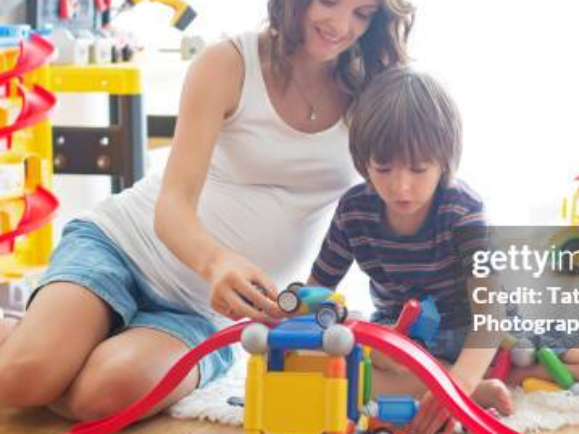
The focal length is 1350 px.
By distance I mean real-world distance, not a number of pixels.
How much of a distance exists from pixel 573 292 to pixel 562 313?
1.54 ft

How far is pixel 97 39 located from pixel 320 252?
124 cm

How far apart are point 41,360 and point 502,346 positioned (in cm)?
67

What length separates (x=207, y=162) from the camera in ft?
6.32

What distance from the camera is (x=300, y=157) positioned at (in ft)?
6.56

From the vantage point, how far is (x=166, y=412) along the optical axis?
198 centimetres

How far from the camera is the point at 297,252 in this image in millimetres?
2058

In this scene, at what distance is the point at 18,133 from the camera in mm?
2773

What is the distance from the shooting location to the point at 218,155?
6.77 ft

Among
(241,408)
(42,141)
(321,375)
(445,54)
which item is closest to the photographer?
(321,375)

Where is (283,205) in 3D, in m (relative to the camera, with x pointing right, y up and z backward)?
(-0.01, 0.02, -2.02)

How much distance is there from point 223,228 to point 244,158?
108 millimetres

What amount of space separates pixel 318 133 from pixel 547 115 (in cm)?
165

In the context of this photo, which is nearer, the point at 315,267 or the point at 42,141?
the point at 315,267

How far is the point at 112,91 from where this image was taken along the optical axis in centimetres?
288

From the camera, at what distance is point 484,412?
1748 mm

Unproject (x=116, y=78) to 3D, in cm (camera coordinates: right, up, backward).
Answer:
(-37, 29, -288)

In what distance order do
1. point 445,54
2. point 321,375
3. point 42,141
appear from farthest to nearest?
point 445,54, point 42,141, point 321,375

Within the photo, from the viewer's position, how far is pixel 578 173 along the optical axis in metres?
3.49

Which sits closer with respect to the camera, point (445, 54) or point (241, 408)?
point (241, 408)

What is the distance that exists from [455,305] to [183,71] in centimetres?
134

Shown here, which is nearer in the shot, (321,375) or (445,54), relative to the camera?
(321,375)

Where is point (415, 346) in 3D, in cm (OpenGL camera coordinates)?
(16, -17, -174)
